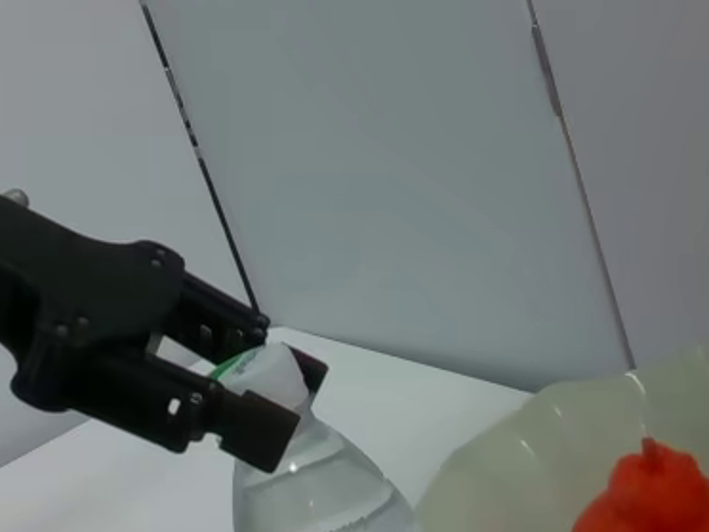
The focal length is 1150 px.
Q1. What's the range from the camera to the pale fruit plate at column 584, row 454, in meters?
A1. About 0.541 m from the camera.

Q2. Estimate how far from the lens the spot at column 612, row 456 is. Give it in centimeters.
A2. Somewhere near 54.2 cm.

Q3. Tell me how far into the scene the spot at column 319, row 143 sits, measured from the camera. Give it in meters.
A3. The camera is 0.785 m from the spot at column 319, row 143.

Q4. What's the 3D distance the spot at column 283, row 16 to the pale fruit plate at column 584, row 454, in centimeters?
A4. 35.9 cm

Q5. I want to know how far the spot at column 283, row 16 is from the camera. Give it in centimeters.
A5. Roughly 74.9 cm from the viewpoint.

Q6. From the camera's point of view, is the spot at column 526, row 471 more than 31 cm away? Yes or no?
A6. Yes.

